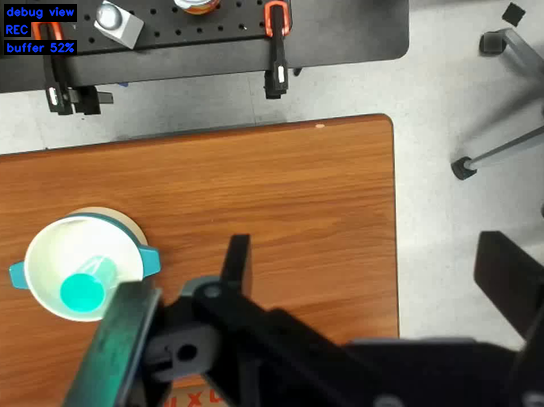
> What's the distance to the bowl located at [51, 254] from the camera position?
It's roughly 509 millimetres from the lens.
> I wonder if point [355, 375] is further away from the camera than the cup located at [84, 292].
No.
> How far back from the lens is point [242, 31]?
Maybe 503 millimetres.
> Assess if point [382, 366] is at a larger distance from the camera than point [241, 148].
No.
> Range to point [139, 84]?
I'd say 1191 millimetres.
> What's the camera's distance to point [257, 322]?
Its depth is about 94 millimetres.
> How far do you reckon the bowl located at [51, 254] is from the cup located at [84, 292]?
Estimated: 84 millimetres.
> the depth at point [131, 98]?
Looks like 1198 millimetres.
